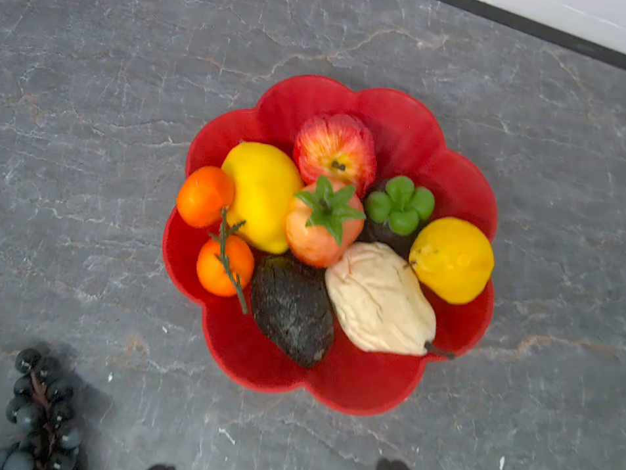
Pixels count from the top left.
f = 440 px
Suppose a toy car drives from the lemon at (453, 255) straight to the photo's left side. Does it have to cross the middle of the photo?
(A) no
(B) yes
B
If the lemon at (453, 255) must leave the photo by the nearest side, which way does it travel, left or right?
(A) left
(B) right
B
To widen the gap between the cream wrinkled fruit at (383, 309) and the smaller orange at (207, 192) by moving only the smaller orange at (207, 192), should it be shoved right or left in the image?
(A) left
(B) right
A
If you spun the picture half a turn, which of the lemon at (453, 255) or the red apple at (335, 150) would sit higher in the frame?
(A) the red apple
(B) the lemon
B
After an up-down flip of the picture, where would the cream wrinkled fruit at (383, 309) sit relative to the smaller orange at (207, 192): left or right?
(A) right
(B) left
A
